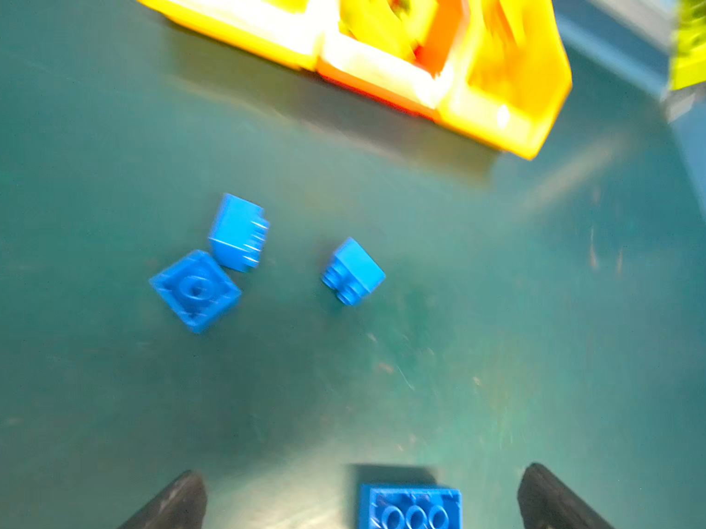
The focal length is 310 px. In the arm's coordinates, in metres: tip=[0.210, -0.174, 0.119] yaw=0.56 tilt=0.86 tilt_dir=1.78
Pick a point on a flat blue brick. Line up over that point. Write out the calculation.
Flat blue brick: at (410, 518)
Spot straight below the gripper: (287, 446)
Error right in the image ~ 0.075 m
Error up in the image ~ -0.040 m
Image right, in the arm's axes = (cos(yaw), sin(yaw)) = (cos(0.56), sin(0.56)) = (0.847, 0.531)
Image up, in the arm's axes = (-sin(yaw), cos(yaw)) = (-0.531, 0.847)
Move = error right * image right + error up * image up = 0.075 * (0.847, 0.531) + (-0.040) * (-0.531, 0.847) = (0.085, 0.006) m
Goal = tip + move = (0.210, -0.174) + (0.085, 0.006) = (0.295, -0.168) m
Distance to move = sqrt(0.085**2 + 0.006**2) = 0.085 m
Already lined up (within 0.02 m)? 0.085 >= 0.02, so no
